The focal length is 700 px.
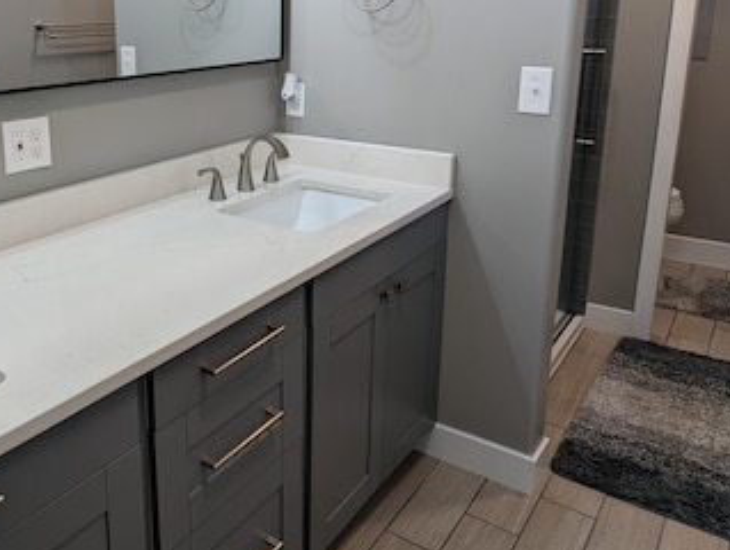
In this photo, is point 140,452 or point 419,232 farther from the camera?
point 419,232

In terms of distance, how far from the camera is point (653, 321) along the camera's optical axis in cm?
349

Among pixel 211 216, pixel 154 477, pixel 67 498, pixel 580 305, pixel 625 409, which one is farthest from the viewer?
pixel 580 305

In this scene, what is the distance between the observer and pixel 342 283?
1.64 meters

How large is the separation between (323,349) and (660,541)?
116 cm

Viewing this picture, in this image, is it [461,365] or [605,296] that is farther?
[605,296]

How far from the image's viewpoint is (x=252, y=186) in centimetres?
202

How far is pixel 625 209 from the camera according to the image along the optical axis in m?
3.23

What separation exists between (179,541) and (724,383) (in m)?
2.41

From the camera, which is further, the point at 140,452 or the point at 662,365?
the point at 662,365

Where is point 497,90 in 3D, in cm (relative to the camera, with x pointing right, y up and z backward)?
(35, 51, -198)

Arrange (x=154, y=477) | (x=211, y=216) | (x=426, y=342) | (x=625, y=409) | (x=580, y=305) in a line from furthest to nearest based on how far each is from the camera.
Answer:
1. (x=580, y=305)
2. (x=625, y=409)
3. (x=426, y=342)
4. (x=211, y=216)
5. (x=154, y=477)

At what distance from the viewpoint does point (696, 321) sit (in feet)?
11.7

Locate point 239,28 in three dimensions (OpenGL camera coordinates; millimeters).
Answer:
(-379, 744, -2016)

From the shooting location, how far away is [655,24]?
2929 mm

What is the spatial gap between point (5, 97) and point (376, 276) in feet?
3.19

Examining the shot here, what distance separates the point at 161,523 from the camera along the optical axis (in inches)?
48.8

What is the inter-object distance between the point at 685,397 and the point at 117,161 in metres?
2.25

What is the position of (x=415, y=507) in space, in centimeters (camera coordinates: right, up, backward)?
(12, -65, -222)

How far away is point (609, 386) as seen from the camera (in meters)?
2.96

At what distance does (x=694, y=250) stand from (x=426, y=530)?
9.14ft

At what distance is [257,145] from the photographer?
87.3 inches

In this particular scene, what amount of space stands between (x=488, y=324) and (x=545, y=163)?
1.68 ft
